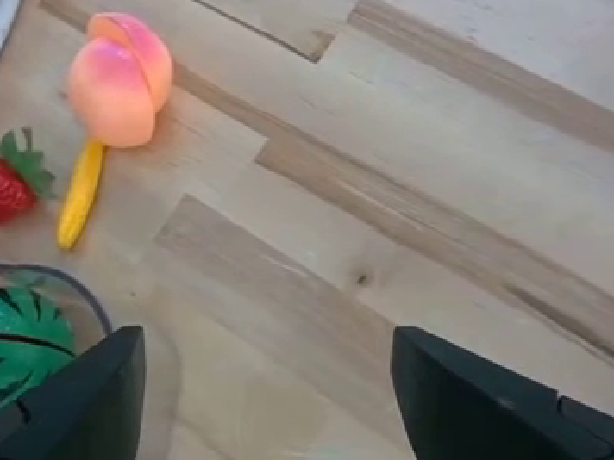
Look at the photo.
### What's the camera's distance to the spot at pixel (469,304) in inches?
10.0 inches

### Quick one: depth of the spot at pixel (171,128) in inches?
11.0 inches

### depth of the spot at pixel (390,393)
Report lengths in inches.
9.8 inches

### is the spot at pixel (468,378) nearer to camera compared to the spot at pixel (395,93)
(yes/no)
Yes

